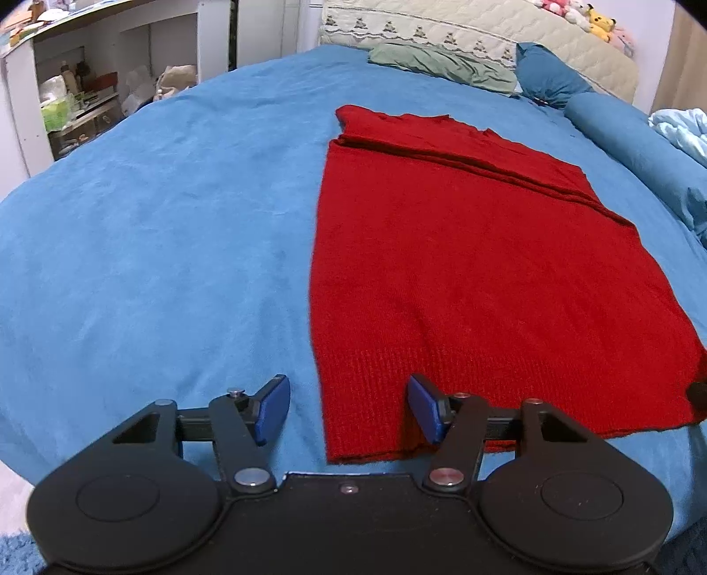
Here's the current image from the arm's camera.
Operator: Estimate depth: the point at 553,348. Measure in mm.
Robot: 181 mm
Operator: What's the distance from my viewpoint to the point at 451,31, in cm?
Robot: 113.9 cm
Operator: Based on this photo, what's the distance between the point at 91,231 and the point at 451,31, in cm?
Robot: 174.9 cm
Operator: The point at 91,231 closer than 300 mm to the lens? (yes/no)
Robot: Yes
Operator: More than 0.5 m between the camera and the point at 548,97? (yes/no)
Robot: Yes
